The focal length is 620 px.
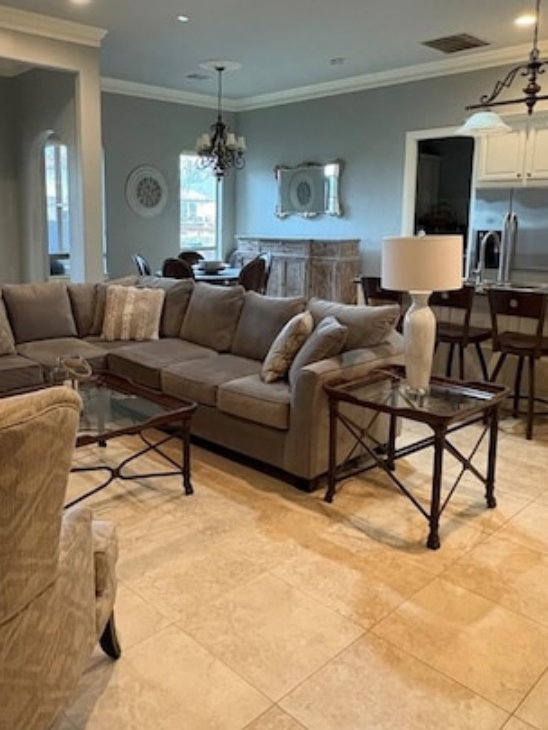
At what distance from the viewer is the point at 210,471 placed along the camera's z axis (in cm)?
349

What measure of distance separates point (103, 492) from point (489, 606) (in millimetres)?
1811

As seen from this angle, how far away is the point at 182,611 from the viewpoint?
2.28 meters

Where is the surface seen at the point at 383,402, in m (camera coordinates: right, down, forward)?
(0.49, 0.16, 3.02)

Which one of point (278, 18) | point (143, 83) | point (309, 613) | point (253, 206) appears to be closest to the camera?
point (309, 613)

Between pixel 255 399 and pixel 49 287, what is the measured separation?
2.21m

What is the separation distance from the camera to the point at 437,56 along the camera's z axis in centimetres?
622

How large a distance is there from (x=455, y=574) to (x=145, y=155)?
6.61m

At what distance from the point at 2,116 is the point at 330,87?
3.92 meters

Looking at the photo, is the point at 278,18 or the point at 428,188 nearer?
the point at 278,18

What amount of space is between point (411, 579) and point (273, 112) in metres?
6.99

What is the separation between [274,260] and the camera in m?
8.07

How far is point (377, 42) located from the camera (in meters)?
5.71

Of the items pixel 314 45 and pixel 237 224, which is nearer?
pixel 314 45

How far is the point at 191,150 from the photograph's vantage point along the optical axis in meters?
8.20

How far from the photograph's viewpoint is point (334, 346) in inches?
127

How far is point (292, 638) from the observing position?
219 cm

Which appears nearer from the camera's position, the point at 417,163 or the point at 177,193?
the point at 417,163

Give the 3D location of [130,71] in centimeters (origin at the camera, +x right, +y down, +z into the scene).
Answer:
(-169, -345, 675)

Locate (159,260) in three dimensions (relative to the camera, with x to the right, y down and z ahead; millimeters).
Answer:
(-1597, -1470, 8219)

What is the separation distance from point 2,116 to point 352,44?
400 cm

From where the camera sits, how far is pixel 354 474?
3.40 m

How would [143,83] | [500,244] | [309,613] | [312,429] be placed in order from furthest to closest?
[143,83], [500,244], [312,429], [309,613]
